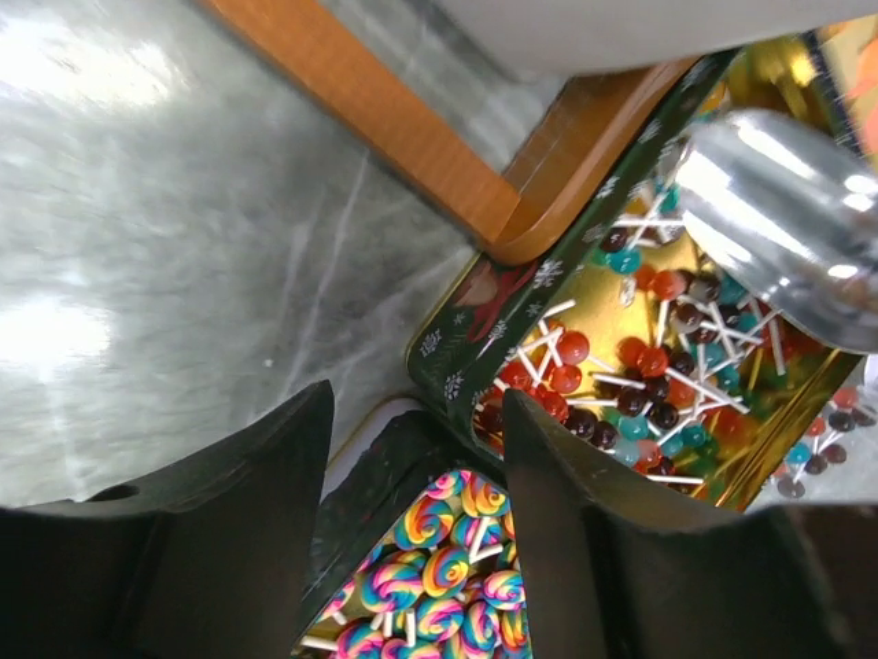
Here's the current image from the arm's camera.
Looking at the image, is the scoop at pixel [778, 205] situated on the gripper's left or right?

Right

Is the rainbow lollipop at pixel [425, 525] positioned less than 1.7 in from the arm's fingertips? Write 1 for yes and 0 for no.

0

